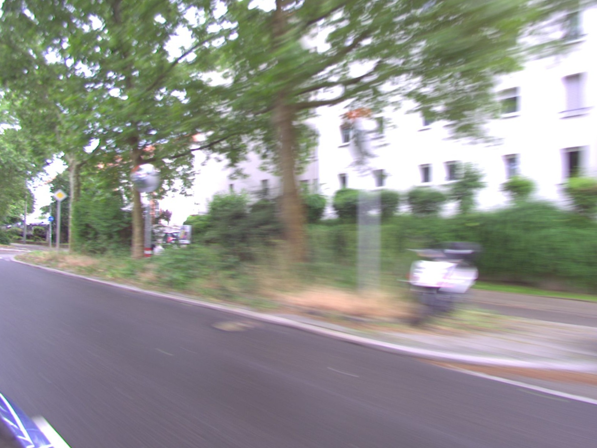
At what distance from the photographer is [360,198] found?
50.4 feet

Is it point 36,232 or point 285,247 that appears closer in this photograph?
point 285,247

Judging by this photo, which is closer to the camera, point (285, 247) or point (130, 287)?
point (285, 247)

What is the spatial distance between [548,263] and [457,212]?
4.60 metres

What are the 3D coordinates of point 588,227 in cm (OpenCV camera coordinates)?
(744, 8, 950)

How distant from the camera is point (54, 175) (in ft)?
134

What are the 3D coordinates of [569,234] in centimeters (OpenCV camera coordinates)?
(699, 26, 957)

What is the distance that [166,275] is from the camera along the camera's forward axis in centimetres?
919

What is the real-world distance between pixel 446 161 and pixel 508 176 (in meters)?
2.67

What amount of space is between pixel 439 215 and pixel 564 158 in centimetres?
572

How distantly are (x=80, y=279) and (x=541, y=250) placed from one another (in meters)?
13.4

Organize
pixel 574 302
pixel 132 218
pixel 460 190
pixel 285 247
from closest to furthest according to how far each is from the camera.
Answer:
1. pixel 285 247
2. pixel 574 302
3. pixel 460 190
4. pixel 132 218

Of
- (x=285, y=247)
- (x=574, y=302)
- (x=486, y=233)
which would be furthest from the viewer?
(x=486, y=233)

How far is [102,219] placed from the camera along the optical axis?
587 inches

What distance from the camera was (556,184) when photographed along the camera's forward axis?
1400 centimetres

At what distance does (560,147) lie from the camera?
1392 cm

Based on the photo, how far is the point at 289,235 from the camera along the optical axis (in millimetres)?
8367

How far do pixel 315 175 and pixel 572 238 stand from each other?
15406mm

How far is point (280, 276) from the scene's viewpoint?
25.0ft

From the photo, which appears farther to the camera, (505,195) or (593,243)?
(505,195)

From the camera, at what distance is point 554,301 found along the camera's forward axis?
9.16 meters

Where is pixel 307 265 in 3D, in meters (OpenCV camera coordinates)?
(0.19, 0.80, 7.74)

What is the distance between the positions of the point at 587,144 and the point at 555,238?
239 inches
